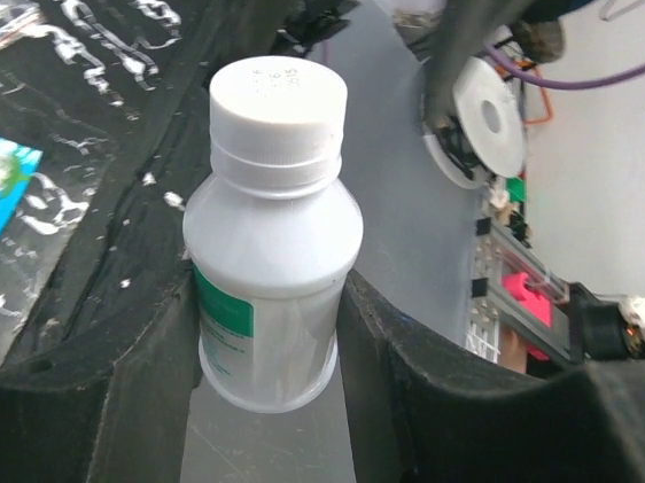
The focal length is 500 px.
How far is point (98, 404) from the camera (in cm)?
6.1
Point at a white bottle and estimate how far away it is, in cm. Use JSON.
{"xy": [271, 224], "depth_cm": 10.8}
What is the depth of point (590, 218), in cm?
235.2
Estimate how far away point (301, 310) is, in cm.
11.9
